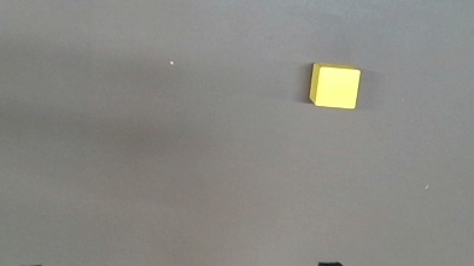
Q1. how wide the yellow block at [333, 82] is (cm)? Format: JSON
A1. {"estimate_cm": 5.6}

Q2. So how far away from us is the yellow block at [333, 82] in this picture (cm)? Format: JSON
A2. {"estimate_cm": 57.5}

